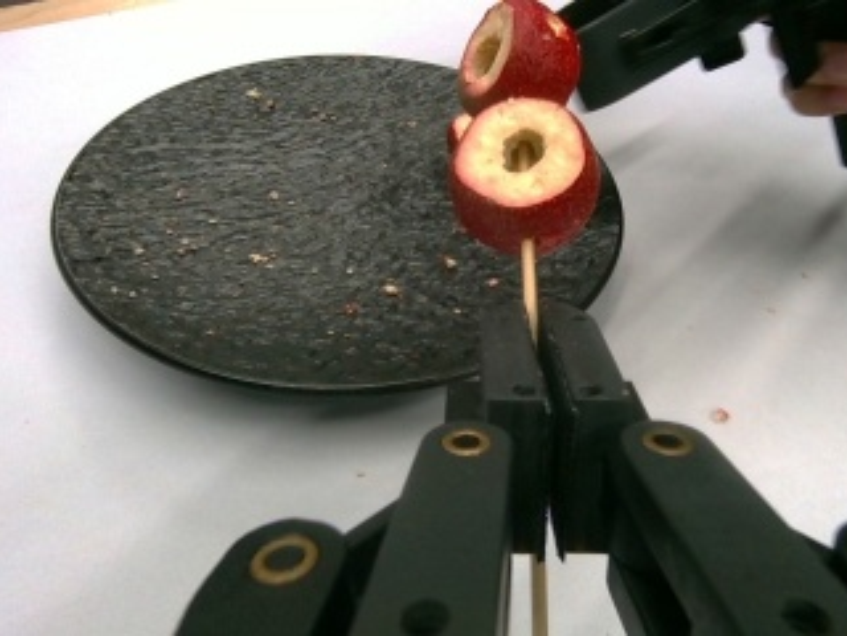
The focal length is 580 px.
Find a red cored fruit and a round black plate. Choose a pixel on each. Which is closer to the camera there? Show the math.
Red cored fruit: pixel (525, 170), depth ~ 9.8 cm
Round black plate: pixel (268, 255), depth ~ 20.7 cm
Comparison: 9.8 < 20.7
Answer: red cored fruit
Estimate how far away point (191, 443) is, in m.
0.166
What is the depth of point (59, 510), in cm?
15.0
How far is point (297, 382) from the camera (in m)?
0.157
